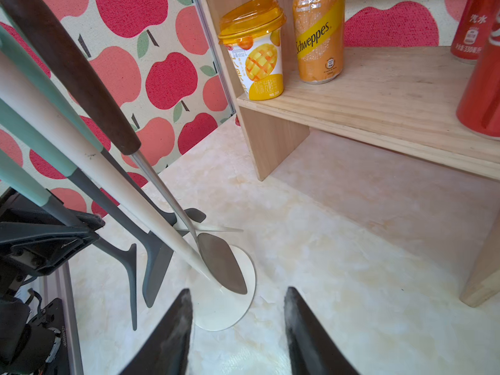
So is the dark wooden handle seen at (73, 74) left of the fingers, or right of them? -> left
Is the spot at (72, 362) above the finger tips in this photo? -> no
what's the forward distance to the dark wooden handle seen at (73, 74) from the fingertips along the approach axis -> 8.6cm
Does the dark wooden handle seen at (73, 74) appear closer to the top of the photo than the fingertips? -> yes
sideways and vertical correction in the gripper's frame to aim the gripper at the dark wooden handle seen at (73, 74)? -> left: 10.6cm, up: 8.5cm
